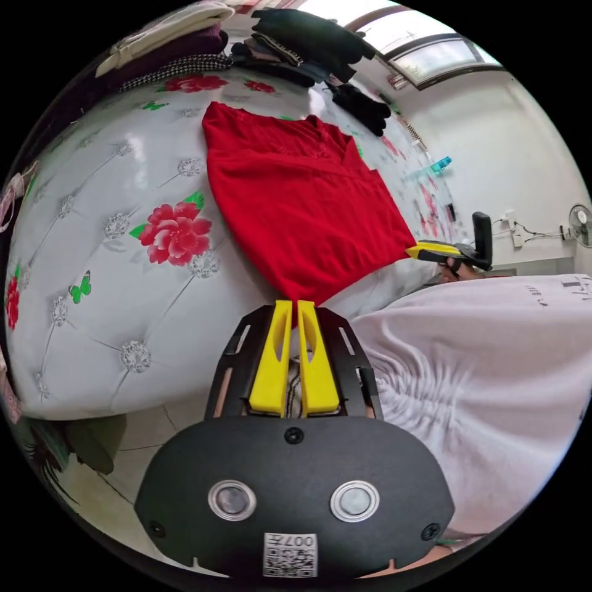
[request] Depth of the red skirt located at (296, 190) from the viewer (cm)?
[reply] 20.7 cm
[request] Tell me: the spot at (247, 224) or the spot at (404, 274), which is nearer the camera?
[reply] the spot at (247, 224)
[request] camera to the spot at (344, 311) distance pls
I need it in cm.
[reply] 24.5 cm
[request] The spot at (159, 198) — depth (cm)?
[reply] 13.2 cm
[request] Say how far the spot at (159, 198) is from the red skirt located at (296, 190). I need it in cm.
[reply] 17.0 cm
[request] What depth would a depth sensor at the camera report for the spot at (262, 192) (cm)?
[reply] 18.6 cm
